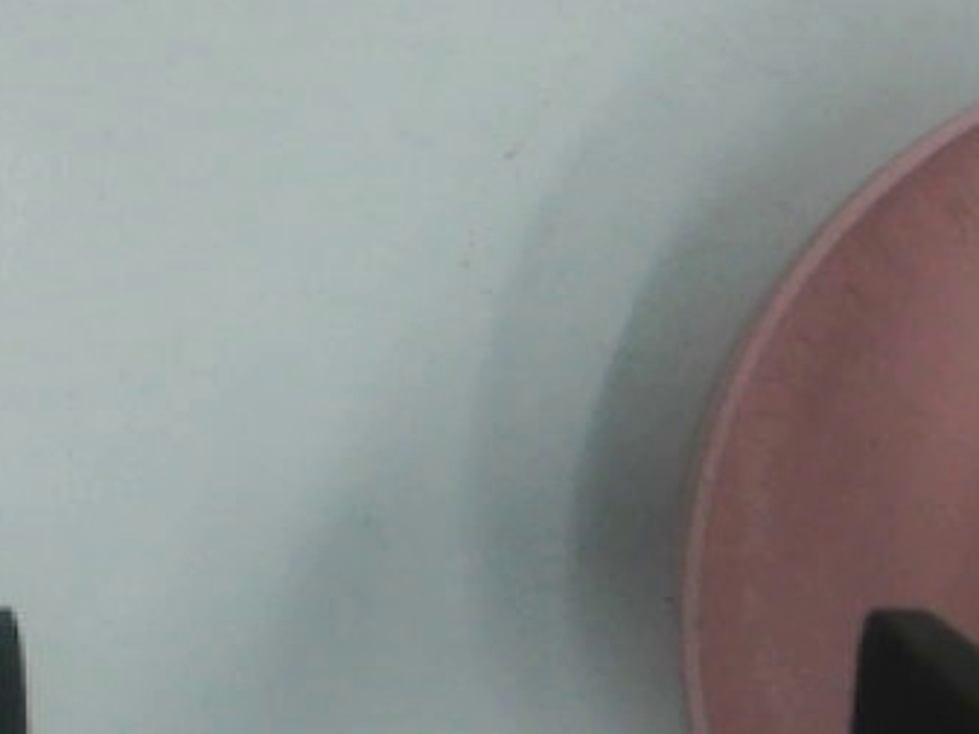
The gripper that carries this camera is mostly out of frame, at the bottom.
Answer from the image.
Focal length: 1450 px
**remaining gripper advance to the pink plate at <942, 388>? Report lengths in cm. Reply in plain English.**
Depth-wise, along the approach, the pink plate at <942, 388> lies in front of the fingers by 15.7 centimetres.

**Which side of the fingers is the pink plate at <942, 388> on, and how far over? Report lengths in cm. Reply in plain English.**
The sideways correction needed to align the end effector with the pink plate at <942, 388> is 9.9 centimetres right.

